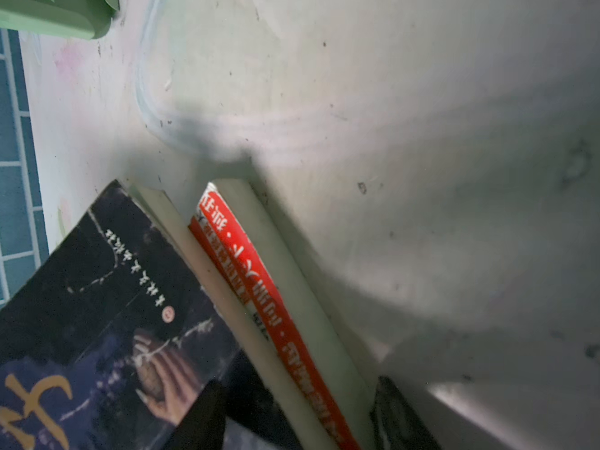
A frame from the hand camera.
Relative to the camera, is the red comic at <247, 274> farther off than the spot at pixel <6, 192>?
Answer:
no
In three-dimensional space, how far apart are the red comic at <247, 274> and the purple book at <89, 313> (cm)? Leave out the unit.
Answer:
6.0
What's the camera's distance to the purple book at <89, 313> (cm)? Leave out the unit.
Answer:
10.6
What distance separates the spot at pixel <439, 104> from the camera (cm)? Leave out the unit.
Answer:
7.6
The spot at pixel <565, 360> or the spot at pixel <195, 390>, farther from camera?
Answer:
spot at pixel <195, 390>
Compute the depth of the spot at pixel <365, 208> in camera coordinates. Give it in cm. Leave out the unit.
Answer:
9.3
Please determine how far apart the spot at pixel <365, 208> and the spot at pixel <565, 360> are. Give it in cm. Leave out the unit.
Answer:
5.5
